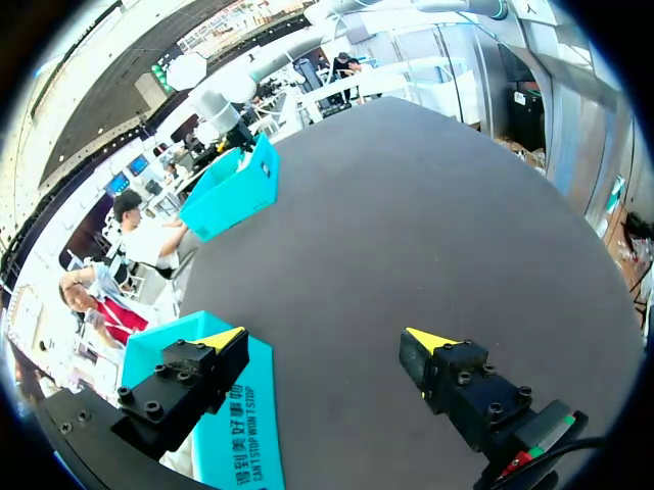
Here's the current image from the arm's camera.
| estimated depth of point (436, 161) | 43.0cm |
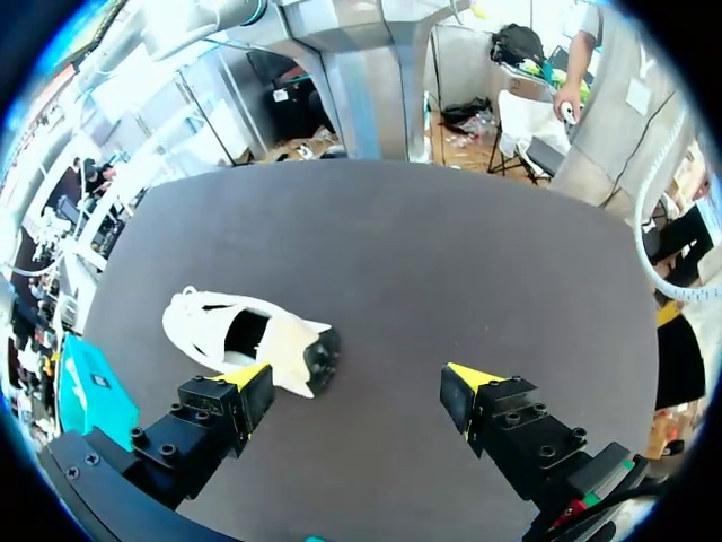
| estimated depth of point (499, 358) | 24.5cm |
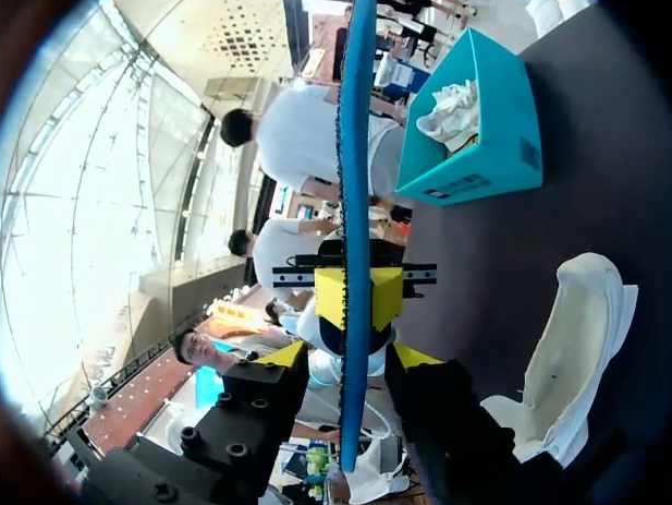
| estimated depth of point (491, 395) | 24.7cm |
